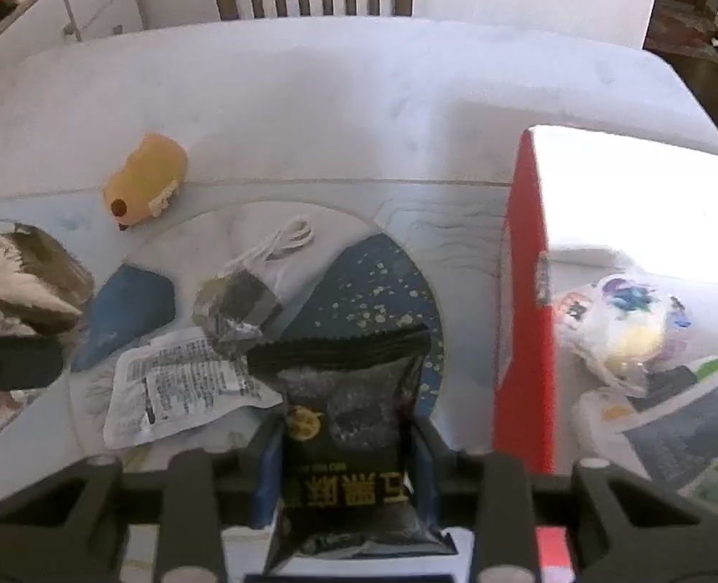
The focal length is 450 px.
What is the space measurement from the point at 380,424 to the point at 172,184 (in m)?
0.262

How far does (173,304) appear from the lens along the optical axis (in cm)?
26.8

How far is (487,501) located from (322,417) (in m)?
0.053

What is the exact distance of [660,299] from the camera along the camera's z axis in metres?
0.220

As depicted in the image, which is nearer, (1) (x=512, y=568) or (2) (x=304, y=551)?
(1) (x=512, y=568)

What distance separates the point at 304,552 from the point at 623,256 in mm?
245

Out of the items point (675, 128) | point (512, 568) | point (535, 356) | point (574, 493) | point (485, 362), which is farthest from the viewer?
point (675, 128)

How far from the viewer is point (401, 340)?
0.122 metres

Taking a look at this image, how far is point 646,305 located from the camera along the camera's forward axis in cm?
21.5

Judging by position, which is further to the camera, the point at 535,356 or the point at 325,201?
the point at 325,201

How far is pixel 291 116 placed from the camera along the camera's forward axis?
1.158 feet

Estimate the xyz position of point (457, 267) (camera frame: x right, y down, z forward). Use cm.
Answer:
(5.9, -1.5, 26.9)

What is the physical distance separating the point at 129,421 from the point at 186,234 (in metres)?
0.136

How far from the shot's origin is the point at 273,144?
1.110 feet

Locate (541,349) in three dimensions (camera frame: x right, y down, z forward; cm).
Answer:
(6.7, 2.1, 15.7)

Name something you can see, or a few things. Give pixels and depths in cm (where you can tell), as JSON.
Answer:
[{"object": "white printed pouch", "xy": [182, 386]}, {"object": "bench", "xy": [334, 97]}, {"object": "small black sachet", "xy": [352, 422], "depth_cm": 11.6}, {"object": "orange hamster toy", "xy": [146, 180], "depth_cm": 29.2}, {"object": "small dark packet", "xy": [237, 307], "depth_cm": 26.1}]

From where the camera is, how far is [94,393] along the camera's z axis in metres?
0.236

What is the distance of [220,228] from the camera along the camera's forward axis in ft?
0.984
